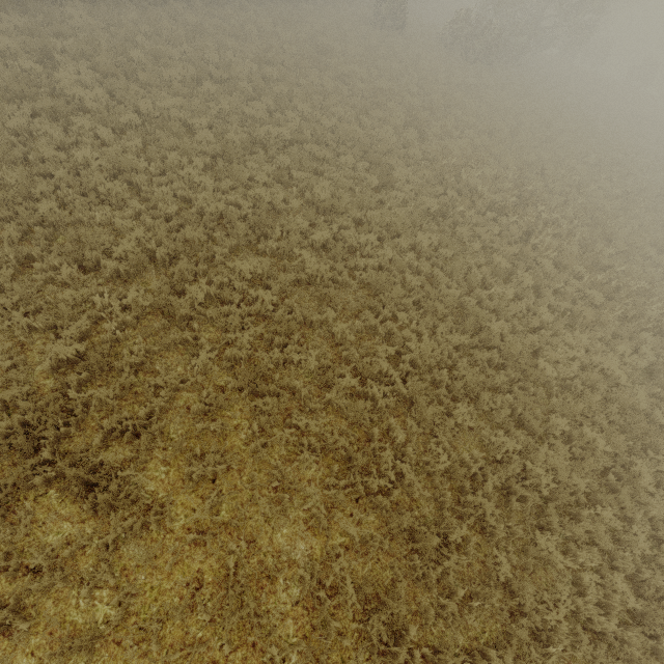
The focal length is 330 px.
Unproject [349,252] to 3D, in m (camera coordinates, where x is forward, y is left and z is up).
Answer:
(9.83, -0.51, 2.35)

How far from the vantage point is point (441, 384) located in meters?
7.70

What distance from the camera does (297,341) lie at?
7.44 meters

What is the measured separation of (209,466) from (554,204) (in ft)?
54.0

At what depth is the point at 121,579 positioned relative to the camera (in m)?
4.57

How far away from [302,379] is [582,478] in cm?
627

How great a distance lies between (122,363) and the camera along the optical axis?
6035 mm

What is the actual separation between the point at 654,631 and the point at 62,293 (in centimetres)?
1263

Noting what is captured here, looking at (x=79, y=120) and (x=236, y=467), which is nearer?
(x=236, y=467)

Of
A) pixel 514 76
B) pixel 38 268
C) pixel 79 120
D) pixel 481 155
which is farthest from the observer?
pixel 514 76

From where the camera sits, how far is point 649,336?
10242mm

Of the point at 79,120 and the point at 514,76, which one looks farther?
the point at 514,76

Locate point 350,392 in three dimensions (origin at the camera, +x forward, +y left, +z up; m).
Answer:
(7.15, -0.39, -1.31)

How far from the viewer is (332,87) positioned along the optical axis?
16.2 metres

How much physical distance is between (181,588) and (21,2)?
20994 millimetres

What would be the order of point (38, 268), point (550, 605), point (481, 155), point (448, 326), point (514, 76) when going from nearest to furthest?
1. point (550, 605)
2. point (38, 268)
3. point (448, 326)
4. point (481, 155)
5. point (514, 76)

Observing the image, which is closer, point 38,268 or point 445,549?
point 445,549

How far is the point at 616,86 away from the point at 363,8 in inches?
1294

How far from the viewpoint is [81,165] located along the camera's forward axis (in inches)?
345

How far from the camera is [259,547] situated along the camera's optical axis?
5.16m

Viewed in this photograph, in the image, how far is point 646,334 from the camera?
10.3 m

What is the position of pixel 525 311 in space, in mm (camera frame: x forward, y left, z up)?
(9883, -5760, 602)

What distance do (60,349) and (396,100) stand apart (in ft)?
62.8
